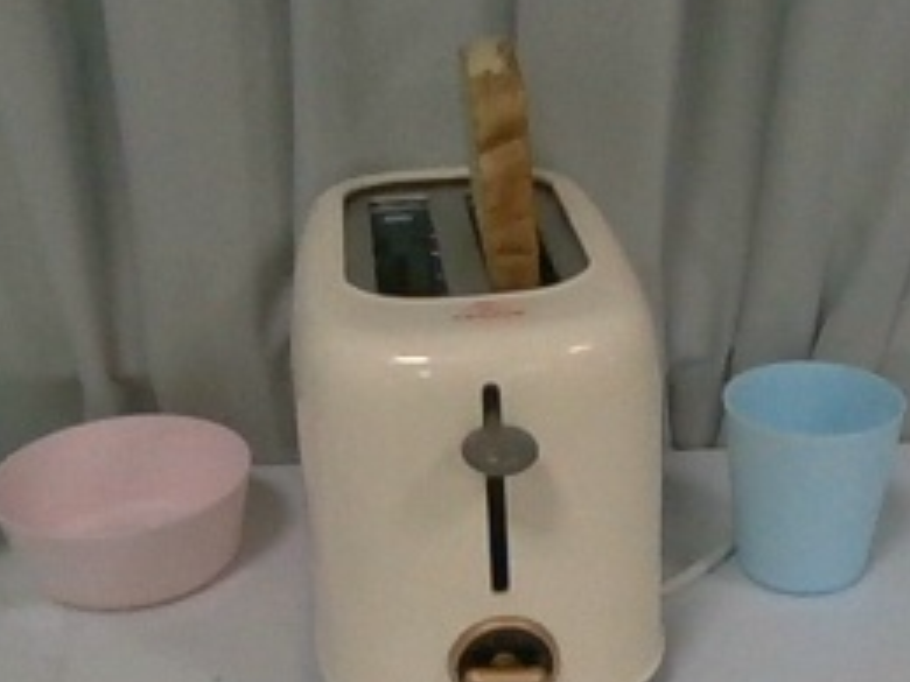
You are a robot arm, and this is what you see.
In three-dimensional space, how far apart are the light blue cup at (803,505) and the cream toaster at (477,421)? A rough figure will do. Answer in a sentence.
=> The light blue cup at (803,505) and the cream toaster at (477,421) are 0.19m apart.
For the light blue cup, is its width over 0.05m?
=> yes
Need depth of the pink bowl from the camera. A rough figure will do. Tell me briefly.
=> The camera depth at the pink bowl is 0.59m.
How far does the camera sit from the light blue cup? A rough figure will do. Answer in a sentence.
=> The light blue cup has a depth from the camera of 0.59m.
